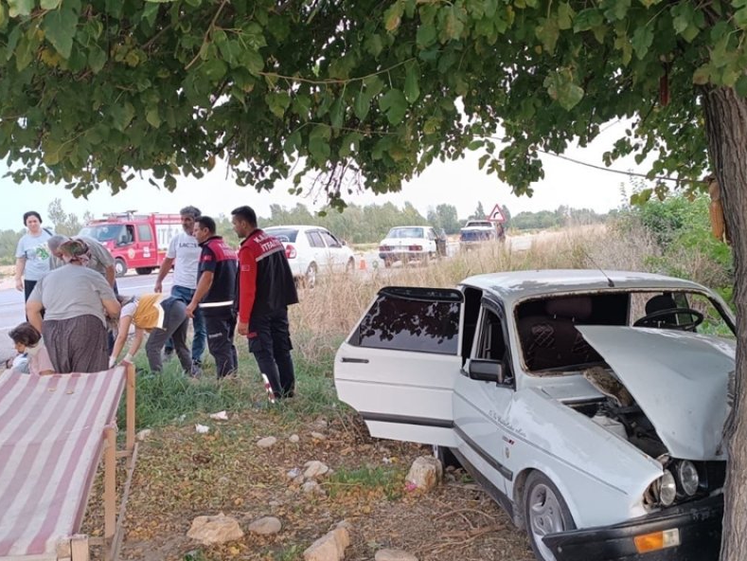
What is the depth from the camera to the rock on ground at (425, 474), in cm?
487.1
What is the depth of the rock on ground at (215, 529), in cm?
418.0
